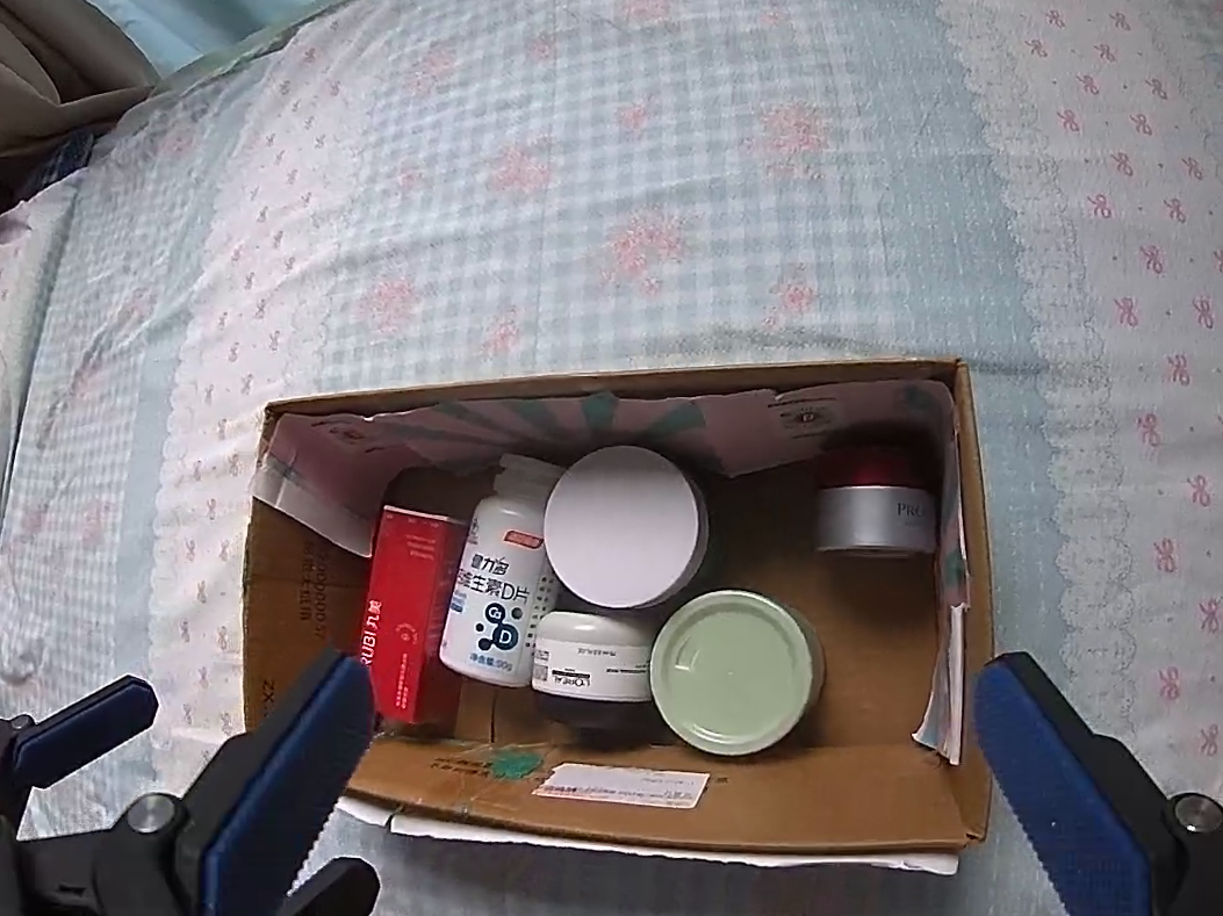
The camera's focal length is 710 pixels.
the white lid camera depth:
29.2 centimeters.
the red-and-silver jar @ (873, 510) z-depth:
26.9 centimeters.
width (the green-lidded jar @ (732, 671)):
6.8 centimeters.
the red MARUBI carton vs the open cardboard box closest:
The open cardboard box.
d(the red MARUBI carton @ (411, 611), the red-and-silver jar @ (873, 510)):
21.6 centimeters.
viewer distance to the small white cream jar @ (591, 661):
28.3 centimeters.
